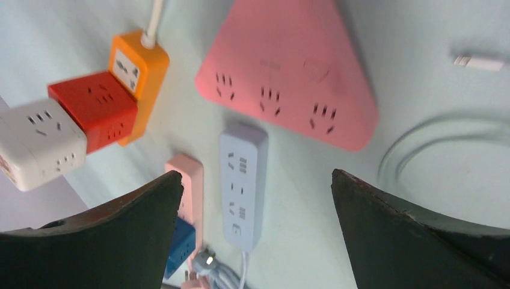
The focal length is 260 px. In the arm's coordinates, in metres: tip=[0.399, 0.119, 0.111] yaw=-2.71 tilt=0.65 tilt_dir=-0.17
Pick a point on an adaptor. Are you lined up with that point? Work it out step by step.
Adaptor: at (139, 64)
Spot straight below the gripper: (300, 132)
Gap right in the image ≈ -0.173 m
Gap up in the image ≈ 0.029 m
Image right, in the arm's axes = (cos(yaw), sin(yaw)) = (cos(-2.71), sin(-2.71)) = (-0.908, -0.418)
Image up, in the arm's axes = (-sin(yaw), cos(yaw)) = (0.418, -0.908)
Move = gap right × image right + gap up × image up = -0.173 × (-0.908, -0.418) + 0.029 × (0.418, -0.908) = (0.169, 0.046) m
Goal = tip + move = (0.399, 0.119) + (0.169, 0.046) = (0.568, 0.165) m
Distance to move = √(0.169² + 0.046²) = 0.175 m
Lined up (within 0.02 m)? 0.175 ≥ 0.02, so no
